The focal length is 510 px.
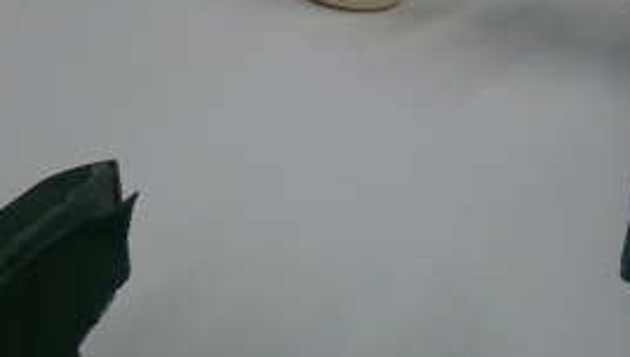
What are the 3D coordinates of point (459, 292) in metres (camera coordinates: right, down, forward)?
(0.058, 0.045, 0.205)

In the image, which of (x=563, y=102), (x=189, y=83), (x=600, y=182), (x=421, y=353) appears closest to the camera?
(x=421, y=353)

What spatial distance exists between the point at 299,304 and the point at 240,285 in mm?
24

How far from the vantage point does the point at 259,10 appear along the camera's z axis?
1.262ft

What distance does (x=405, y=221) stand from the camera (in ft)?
0.761

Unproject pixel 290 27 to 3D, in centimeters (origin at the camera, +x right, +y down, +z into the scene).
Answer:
(-1.8, -11.1, 36.9)

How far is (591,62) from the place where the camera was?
0.379 meters

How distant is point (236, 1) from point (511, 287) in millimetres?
297

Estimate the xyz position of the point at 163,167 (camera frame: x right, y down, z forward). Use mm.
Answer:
(-71, -5, 242)

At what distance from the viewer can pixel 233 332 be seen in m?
0.183

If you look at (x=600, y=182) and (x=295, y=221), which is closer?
(x=295, y=221)

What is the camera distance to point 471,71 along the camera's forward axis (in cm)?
34.6

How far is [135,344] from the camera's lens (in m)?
0.176

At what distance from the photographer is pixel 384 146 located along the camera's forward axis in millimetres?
272

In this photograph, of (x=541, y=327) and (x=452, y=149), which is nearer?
(x=541, y=327)

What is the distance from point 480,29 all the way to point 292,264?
0.942 feet

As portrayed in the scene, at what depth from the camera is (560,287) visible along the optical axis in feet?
0.697

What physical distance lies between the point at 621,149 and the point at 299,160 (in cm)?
19.3

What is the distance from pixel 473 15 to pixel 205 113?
0.865 feet

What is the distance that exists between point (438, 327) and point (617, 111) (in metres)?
0.226

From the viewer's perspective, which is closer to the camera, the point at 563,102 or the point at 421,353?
the point at 421,353

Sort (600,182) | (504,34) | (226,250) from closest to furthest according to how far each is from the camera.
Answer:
(226,250) < (600,182) < (504,34)

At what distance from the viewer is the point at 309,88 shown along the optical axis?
12.16 inches
